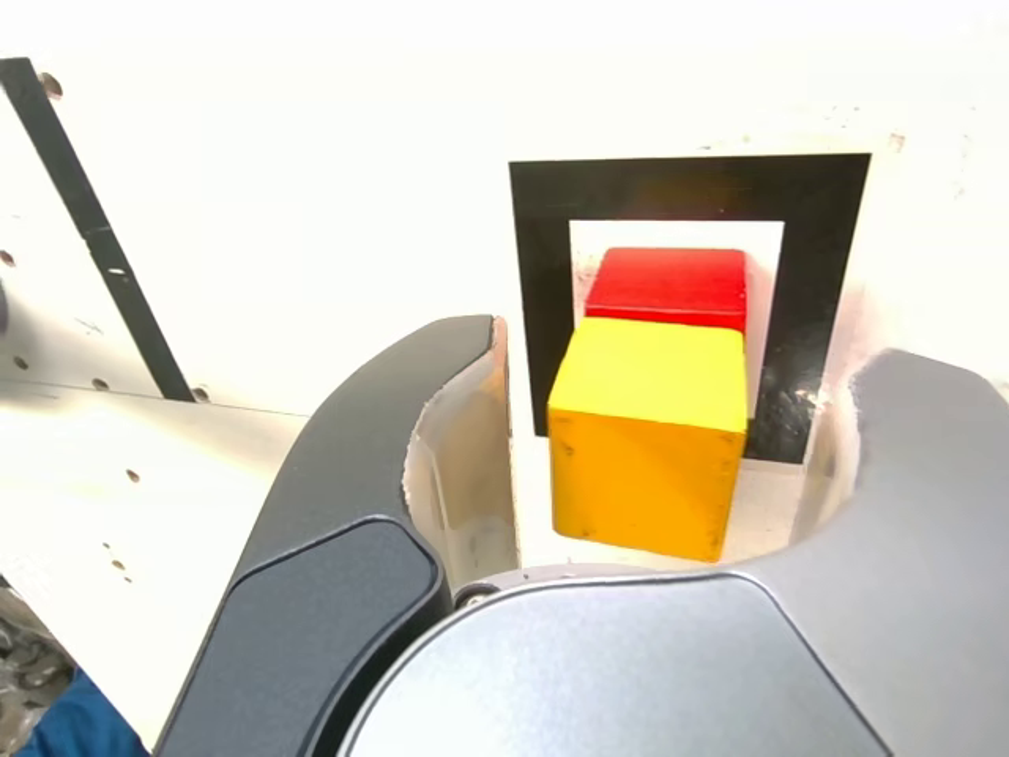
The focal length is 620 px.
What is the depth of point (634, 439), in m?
0.128
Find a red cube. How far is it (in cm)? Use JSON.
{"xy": [670, 287], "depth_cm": 16.4}
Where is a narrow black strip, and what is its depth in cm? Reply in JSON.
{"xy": [79, 207], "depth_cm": 24.7}
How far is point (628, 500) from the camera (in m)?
0.137
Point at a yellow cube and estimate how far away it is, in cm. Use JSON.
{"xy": [650, 417], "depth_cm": 12.5}
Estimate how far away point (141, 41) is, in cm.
19.9
